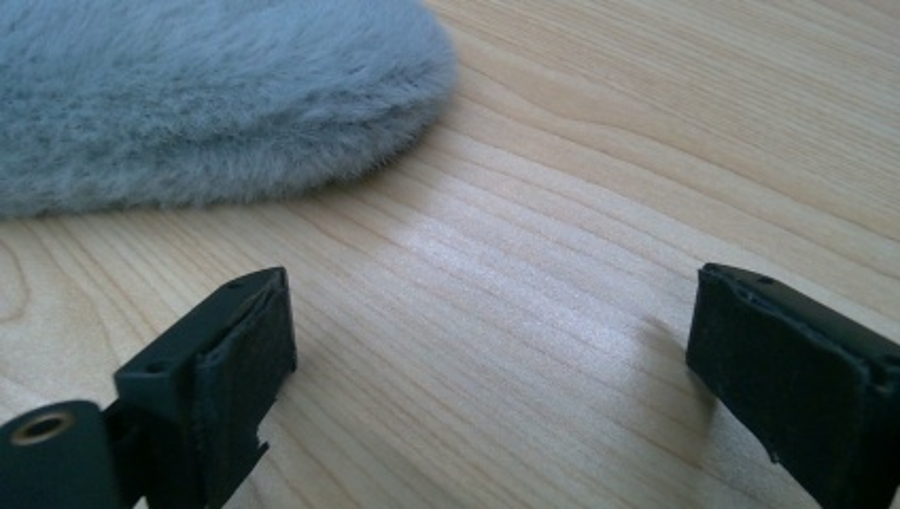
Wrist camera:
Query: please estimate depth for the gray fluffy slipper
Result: About 4.0 inches
